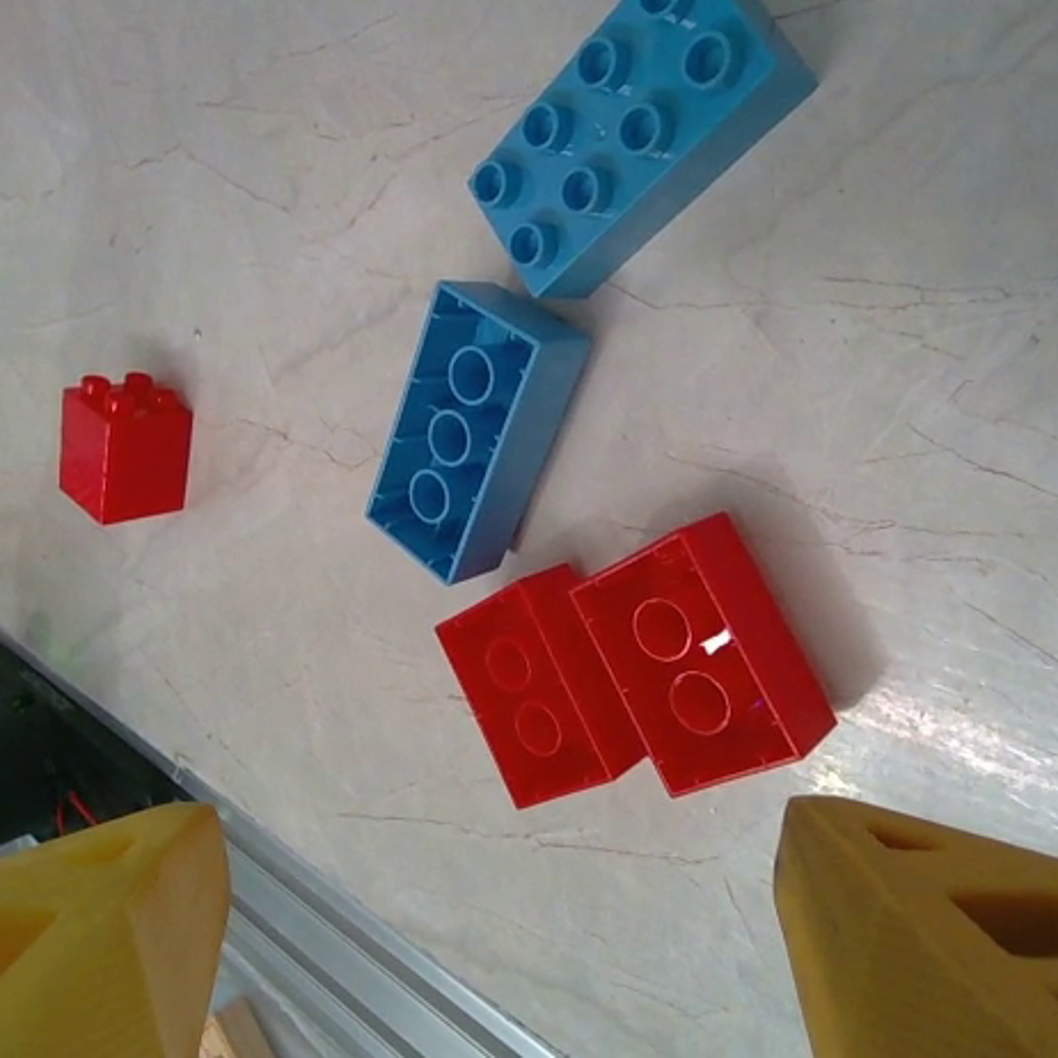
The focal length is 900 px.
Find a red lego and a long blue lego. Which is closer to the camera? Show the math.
Red lego: at (124, 433), depth: about 29.5 cm
Long blue lego: at (690, 72), depth: about 15.5 cm
Depths: 15.5 < 29.5
Closer to the camera: long blue lego
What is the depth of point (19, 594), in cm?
44.0
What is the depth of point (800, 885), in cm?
8.7
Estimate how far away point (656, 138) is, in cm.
16.0
